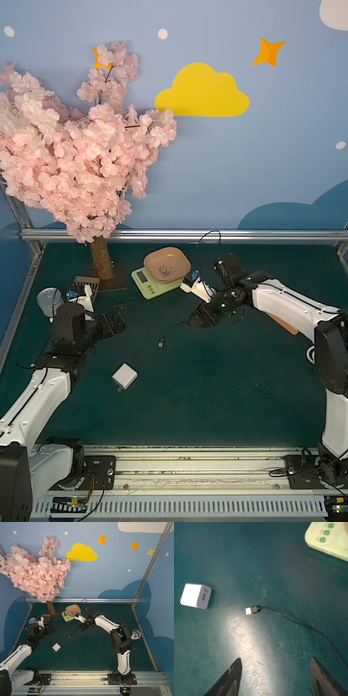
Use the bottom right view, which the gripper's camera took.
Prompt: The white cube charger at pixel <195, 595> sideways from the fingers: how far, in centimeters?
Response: For the white cube charger at pixel <195, 595>: 17.6 cm left.

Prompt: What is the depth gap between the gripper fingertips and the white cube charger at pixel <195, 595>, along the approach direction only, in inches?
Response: 5.8 in from the fingertips.

